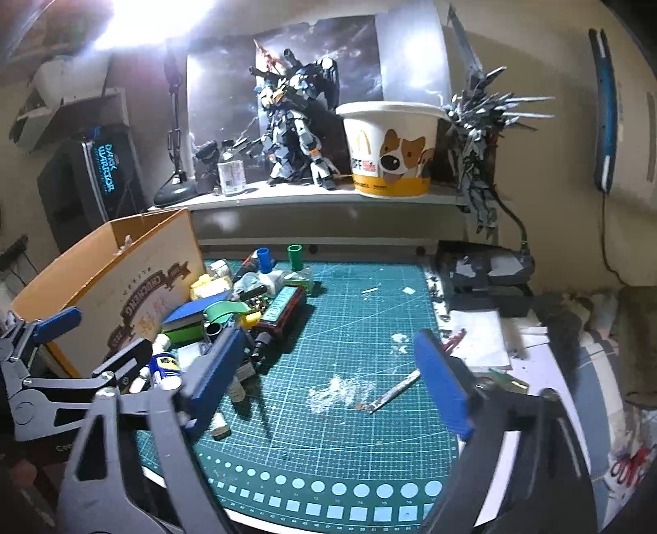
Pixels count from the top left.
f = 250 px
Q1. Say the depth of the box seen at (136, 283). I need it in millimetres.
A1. About 283 millimetres.

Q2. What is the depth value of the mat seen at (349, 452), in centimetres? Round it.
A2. The depth is 19 centimetres.

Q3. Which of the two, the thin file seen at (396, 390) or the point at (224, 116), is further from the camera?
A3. The point at (224, 116) is more distant.

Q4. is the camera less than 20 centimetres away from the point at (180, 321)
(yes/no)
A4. No

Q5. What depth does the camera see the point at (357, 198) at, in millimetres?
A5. Roughly 410 millimetres.

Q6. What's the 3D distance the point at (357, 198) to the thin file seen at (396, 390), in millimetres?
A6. It's about 298 millimetres.

